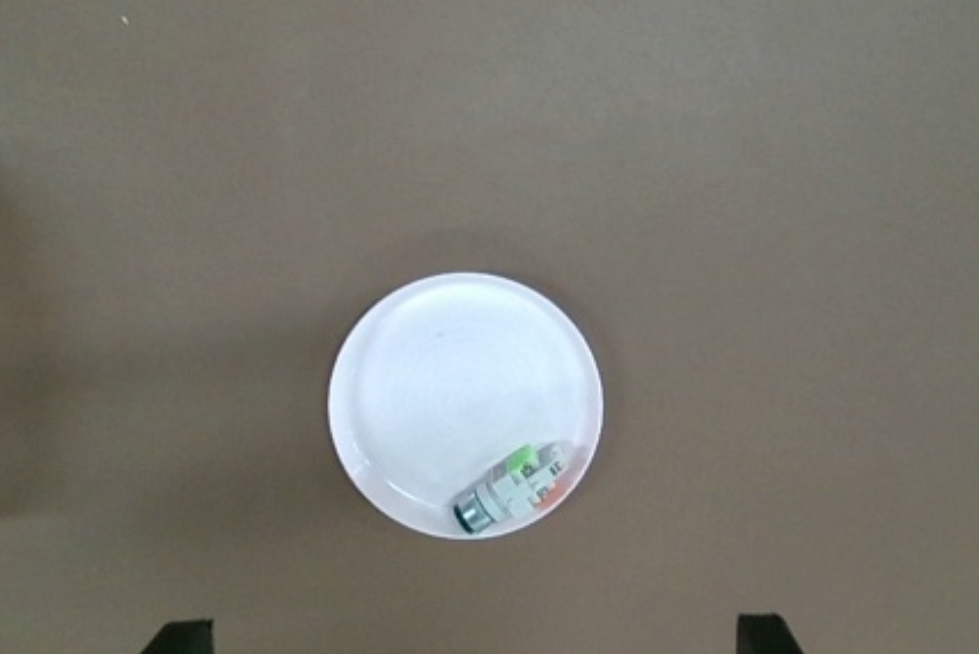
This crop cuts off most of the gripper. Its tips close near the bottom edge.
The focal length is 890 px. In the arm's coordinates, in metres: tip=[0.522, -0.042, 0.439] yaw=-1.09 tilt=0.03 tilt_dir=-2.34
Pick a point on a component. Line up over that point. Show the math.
Component: pixel (510, 492)
Going straight down, the gripper lands at: (506, 306)
Error right in the picture ~ 0.002 m
Error up in the picture ~ -0.120 m
Picture right, in the arm's axes = (cos(yaw), sin(yaw)) = (cos(-1.09), sin(-1.09)) = (0.462, -0.887)
Picture up, in the arm's axes = (-sin(yaw), cos(yaw)) = (0.887, 0.462)
Move = error right * picture right + error up * picture up = 0.002 * (0.462, -0.887) + (-0.120) * (0.887, 0.462) = (-0.106, -0.057) m
Target = tip + move = (0.522, -0.042) + (-0.106, -0.057) = (0.416, -0.099) m
Length of the move = sqrt((-0.106)**2 + (-0.057)**2) = 0.120 m
Lined up to begin with (within 0.02 m)? 0.120 >= 0.02, so no
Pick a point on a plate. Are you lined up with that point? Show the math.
Plate: pixel (450, 377)
Going straight down, the gripper lands at: (506, 306)
Error right in the picture ~ -0.039 m
Error up in the picture ~ -0.049 m
Picture right, in the arm's axes = (cos(yaw), sin(yaw)) = (cos(-1.09), sin(-1.09)) = (0.462, -0.887)
Picture up, in the arm's axes = (-sin(yaw), cos(yaw)) = (0.887, 0.462)
Move = error right * picture right + error up * picture up = -0.039 * (0.462, -0.887) + (-0.049) * (0.887, 0.462) = (-0.061, 0.012) m
Target = tip + move = (0.522, -0.042) + (-0.061, 0.012) = (0.461, -0.030) m
Length of the move = sqrt((-0.061)**2 + 0.012**2) = 0.062 m
Lined up (within 0.02 m)? 0.062 >= 0.02, so no
